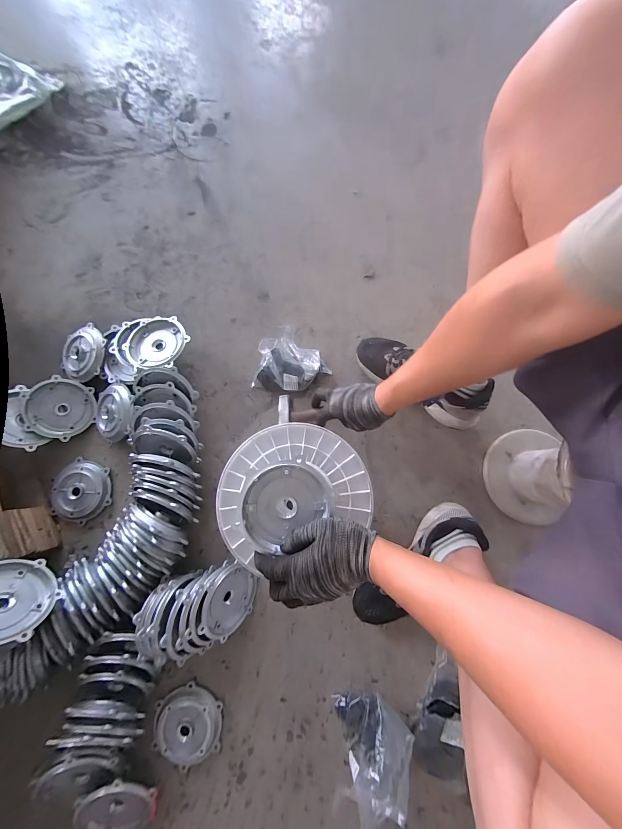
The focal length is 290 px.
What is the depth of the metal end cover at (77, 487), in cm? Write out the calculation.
Edges: (81, 458), (81, 524)
Real size ≈ 14.2 cm
Size in pixels = 524 - 458 = 66 px
Depth = focal length · real size / size in pixels = 290 · 14.2 / 66 = 62.4 cm
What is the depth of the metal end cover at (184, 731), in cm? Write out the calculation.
Edges: (187, 683), (187, 771)
Real size ≈ 16.5 cm
Size in pixels = 771 - 683 = 88 px
Depth = focal length · real size / size in pixels = 290 · 16.5 / 88 = 54.4 cm
